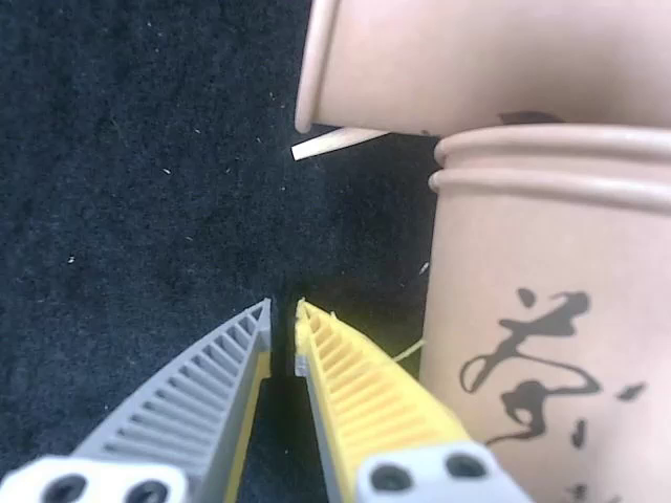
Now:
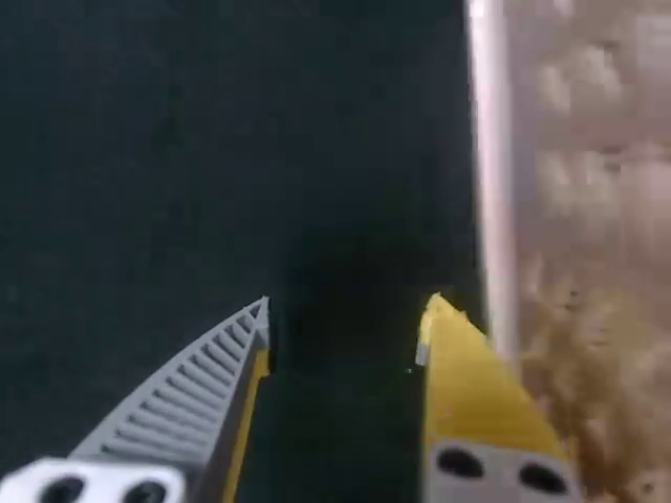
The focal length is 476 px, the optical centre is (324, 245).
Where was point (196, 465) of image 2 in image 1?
on the gripper
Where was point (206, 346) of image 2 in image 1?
on the gripper
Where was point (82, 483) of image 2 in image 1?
on the gripper
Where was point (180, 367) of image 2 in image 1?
on the gripper
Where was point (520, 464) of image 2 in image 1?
on the gripper
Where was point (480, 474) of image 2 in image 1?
on the gripper
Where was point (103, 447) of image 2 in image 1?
on the gripper
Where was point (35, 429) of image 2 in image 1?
out of view
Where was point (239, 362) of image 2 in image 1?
on the gripper
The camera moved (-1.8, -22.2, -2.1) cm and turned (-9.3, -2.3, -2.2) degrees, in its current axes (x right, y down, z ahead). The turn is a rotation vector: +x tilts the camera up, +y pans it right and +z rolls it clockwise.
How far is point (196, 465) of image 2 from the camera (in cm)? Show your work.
Match in image 1: it moves with the camera, so can't triangulate
Depth ≈ 7.7 cm
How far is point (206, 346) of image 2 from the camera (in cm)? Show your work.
Match in image 1: it moves with the camera, so can't triangulate
Depth ≈ 10.5 cm
